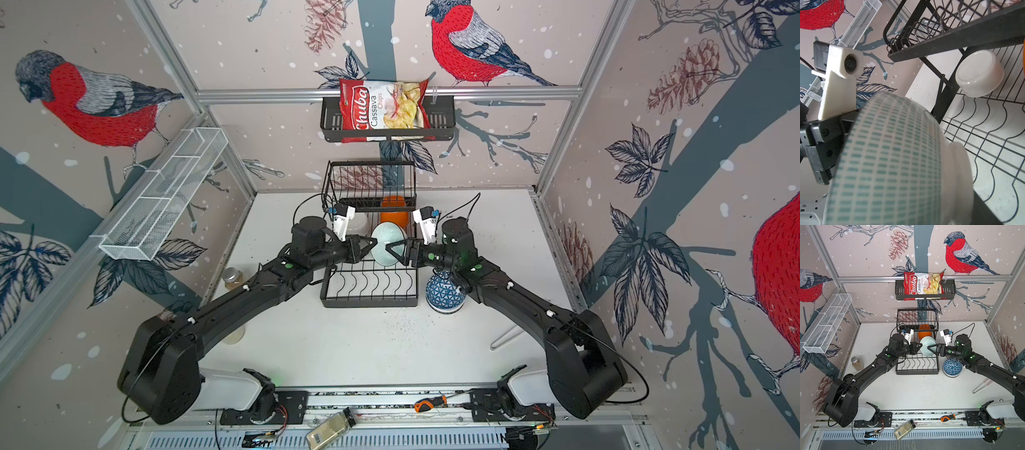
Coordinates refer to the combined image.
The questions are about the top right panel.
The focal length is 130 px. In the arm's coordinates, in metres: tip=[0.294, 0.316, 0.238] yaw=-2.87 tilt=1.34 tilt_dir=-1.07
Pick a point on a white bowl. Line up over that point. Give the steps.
White bowl: at (979, 76)
Where the gripper would land: (1002, 214)
Offset right in the image ≈ 0.075 m (measured parallel to the ground, though from here the point appears left of the landing spot)
Offset up in the image ≈ 0.221 m
Image right, in the arm's axes = (cos(yaw), sin(yaw)) = (cos(-2.87), sin(-2.87)) = (-0.963, -0.268)
Image up, in the arm's axes = (-sin(yaw), cos(yaw)) = (0.268, -0.963)
Move = offset right × image right + offset up × image up = 0.075 × (-0.963, -0.268) + 0.221 × (0.268, -0.963) = (-0.013, -0.233) m
Goal = tip + move = (0.294, 0.316) + (-0.013, -0.233) = (0.281, 0.083) m
Length of the move = √((-0.013)² + (-0.233)²) = 0.233 m
Lined up before moving (within 0.02 m)? 0.233 ≥ 0.02, so no
